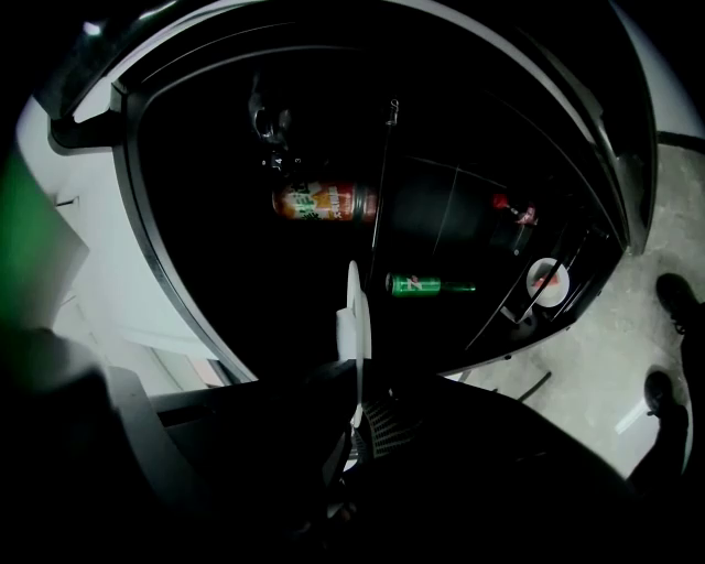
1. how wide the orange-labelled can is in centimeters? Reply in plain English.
That'd be about 5cm.
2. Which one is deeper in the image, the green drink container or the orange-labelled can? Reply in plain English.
The green drink container is more distant.
